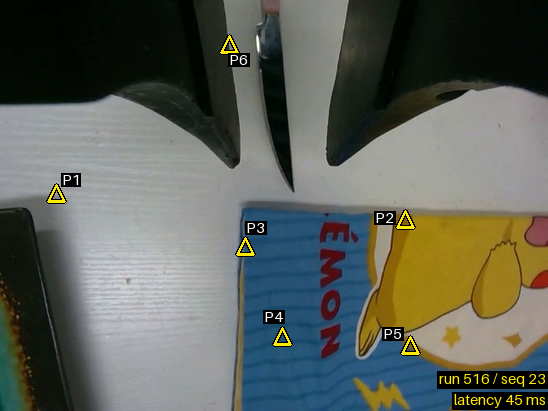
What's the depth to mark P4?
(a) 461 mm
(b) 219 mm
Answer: b
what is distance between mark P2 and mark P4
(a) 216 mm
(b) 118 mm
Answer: b
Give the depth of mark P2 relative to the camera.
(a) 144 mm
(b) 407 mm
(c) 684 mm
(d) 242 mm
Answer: d
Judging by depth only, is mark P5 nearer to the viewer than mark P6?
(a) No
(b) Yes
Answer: a
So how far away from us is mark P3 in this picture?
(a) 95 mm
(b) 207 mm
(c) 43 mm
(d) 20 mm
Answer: b
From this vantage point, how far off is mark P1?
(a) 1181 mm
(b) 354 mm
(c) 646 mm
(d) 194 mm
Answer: d
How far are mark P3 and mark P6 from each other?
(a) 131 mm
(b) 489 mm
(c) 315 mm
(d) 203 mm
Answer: a
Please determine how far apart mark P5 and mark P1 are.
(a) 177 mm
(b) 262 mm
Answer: b
